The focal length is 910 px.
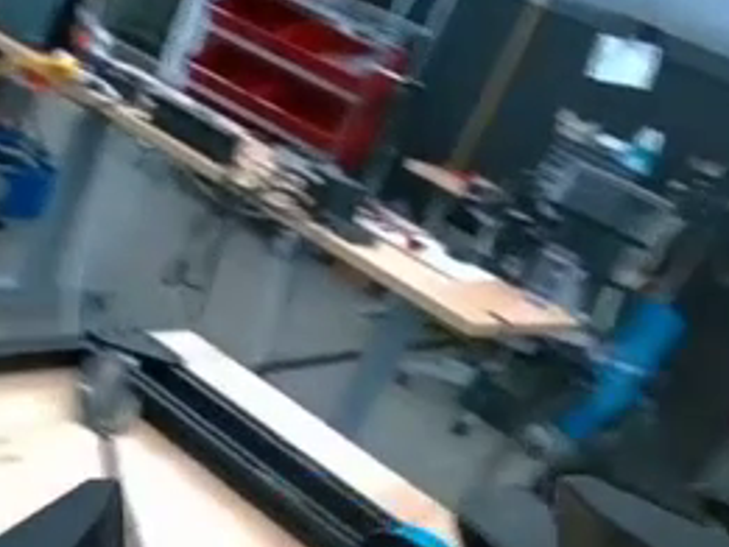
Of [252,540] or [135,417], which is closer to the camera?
[252,540]

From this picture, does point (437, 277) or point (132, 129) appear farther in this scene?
point (132, 129)

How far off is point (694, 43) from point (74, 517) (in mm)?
4781

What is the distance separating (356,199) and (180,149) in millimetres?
472

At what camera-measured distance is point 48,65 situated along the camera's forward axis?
100.63 inches

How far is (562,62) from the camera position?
474.5 cm

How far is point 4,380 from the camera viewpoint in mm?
600

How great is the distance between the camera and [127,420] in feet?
2.028

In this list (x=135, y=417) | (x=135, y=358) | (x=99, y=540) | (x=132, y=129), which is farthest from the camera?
(x=132, y=129)

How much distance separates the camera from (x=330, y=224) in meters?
2.237

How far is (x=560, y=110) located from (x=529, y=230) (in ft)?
4.901

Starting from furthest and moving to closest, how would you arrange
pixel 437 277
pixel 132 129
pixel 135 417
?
pixel 132 129 → pixel 437 277 → pixel 135 417

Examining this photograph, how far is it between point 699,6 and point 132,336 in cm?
448.5

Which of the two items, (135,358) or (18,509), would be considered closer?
(18,509)

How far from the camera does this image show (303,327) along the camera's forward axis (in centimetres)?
354.7

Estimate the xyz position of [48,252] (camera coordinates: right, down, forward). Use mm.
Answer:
(-1157, -77, 3220)

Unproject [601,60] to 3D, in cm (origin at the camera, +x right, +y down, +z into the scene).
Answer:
(111.1, -100.7, 460.0)

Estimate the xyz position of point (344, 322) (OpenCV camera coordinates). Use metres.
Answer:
(-0.092, 0.204, 3.698)

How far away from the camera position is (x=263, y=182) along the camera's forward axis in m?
2.202

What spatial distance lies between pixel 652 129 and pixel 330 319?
1.893m

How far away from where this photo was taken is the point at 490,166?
491.0cm

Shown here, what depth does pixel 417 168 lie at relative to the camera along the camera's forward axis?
505.9 cm

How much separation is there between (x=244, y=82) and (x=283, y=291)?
2.448 metres
